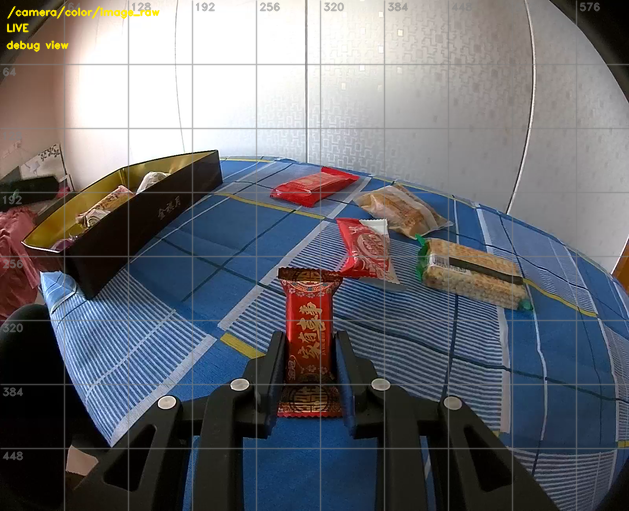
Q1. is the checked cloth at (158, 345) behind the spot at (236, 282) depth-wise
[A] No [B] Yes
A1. [A] No

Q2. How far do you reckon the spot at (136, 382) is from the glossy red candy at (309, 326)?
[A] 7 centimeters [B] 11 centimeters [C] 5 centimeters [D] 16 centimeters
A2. [B] 11 centimeters

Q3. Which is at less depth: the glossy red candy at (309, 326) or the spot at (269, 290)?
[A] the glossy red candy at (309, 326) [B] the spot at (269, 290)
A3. [A] the glossy red candy at (309, 326)

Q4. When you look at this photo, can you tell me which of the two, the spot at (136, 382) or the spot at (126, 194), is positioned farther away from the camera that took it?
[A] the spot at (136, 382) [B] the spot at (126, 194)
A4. [B] the spot at (126, 194)

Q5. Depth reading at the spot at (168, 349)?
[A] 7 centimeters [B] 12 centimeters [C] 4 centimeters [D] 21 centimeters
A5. [B] 12 centimeters

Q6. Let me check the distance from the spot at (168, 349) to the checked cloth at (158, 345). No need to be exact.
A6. 1 centimeter

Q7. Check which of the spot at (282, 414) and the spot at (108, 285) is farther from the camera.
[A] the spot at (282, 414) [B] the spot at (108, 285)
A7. [B] the spot at (108, 285)

